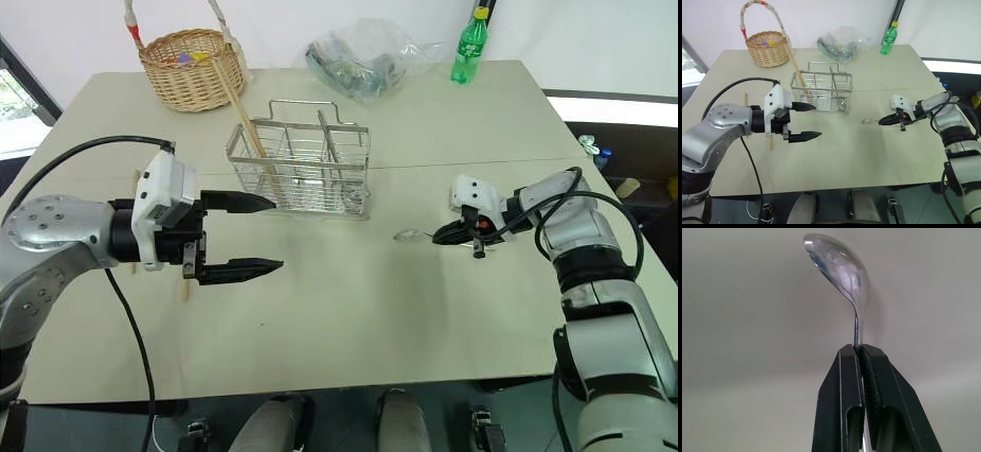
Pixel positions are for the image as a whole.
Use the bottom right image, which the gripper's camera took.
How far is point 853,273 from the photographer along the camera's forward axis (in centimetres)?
9.8

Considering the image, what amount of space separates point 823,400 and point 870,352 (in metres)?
0.031

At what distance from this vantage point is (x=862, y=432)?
64 mm

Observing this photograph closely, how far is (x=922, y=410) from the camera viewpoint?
0.198 feet

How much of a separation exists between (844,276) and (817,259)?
0.017m

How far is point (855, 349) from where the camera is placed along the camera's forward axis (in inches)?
3.59

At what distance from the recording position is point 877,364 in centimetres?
7.1

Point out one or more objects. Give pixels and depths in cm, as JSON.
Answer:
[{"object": "metal spoon", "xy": [841, 267], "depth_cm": 9.7}]

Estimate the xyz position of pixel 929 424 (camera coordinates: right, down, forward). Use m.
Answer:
(0.032, 0.027, 0.058)

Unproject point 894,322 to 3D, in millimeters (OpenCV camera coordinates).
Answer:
(42, -11, 117)

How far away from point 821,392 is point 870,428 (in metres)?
0.024

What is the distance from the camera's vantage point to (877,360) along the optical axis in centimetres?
7.4

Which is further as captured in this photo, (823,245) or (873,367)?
(823,245)

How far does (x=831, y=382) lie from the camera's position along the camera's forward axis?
0.218ft

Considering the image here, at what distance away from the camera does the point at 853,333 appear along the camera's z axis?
10.9cm
